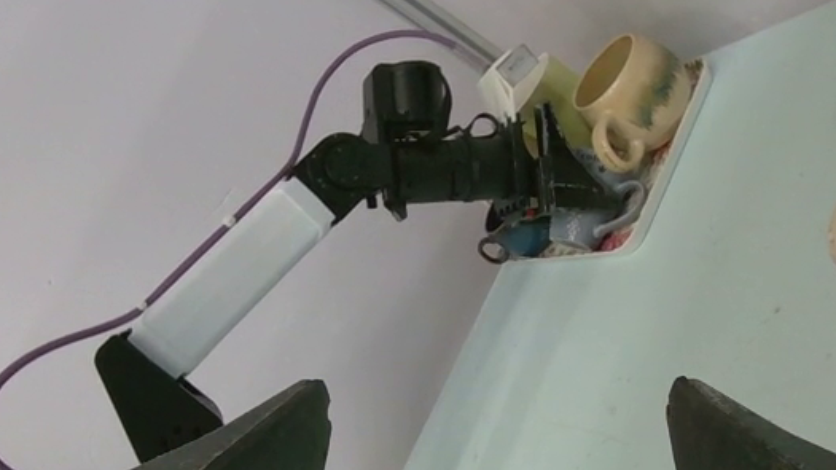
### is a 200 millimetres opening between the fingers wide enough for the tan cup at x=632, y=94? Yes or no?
yes

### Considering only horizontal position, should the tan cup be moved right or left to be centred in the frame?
left

